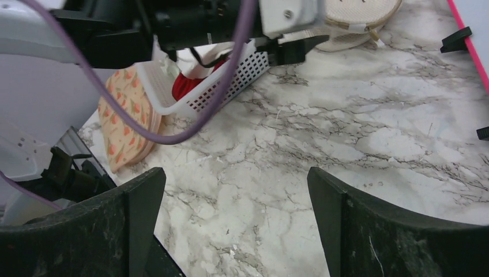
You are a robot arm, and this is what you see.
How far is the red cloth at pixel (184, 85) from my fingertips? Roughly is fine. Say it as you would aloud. Fifteen inches
